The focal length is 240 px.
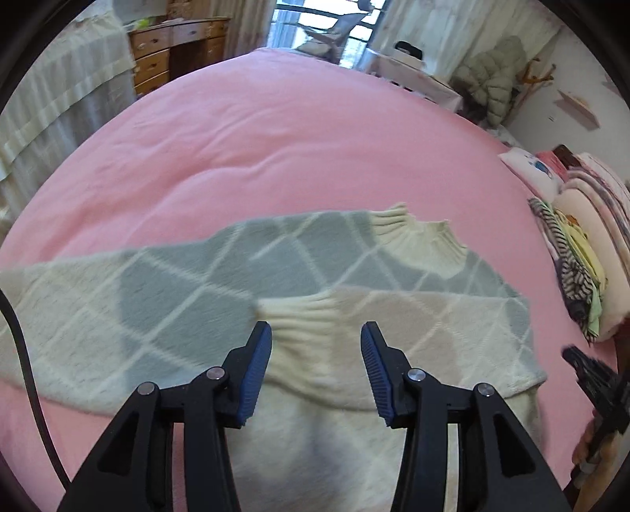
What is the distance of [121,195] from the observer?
0.206 metres

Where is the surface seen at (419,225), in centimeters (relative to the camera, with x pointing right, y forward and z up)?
(14.5, 30.6, 5.7)

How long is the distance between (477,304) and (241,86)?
0.638 metres

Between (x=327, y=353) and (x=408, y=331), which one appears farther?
(x=408, y=331)

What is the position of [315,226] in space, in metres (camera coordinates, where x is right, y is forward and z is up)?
(0.002, 0.253, 0.043)

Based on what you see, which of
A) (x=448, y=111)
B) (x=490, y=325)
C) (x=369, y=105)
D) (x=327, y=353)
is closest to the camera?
(x=327, y=353)

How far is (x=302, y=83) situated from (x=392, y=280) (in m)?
0.620

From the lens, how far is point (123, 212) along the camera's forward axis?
19.9 cm

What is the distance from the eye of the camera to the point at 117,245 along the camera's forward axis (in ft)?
0.591

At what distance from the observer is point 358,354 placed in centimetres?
19.5

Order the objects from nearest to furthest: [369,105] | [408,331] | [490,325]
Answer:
[408,331], [490,325], [369,105]

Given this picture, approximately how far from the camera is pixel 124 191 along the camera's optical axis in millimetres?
210

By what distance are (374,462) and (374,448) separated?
0.041 ft

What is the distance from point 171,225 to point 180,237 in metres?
0.020

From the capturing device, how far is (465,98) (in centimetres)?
136.4

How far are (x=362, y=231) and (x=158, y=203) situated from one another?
233mm

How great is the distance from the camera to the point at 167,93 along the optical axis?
345 mm

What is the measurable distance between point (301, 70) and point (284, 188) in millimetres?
705

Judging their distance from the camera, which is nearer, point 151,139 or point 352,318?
point 352,318

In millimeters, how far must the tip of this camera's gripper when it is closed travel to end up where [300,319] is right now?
65

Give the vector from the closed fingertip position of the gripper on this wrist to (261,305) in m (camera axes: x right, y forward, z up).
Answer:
(-0.041, 0.058, 0.005)

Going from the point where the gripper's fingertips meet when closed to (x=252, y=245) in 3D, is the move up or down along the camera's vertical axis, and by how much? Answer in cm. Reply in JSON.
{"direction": "up", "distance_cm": 5.5}

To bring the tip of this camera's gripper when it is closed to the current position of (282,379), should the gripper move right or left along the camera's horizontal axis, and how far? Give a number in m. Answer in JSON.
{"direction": "left", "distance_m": 0.022}

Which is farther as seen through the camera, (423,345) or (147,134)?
(147,134)

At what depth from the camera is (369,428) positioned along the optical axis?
16.1 centimetres

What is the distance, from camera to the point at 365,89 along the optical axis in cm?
68.5

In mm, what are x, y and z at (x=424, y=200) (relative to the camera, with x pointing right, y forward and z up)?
(186, 366, 113)
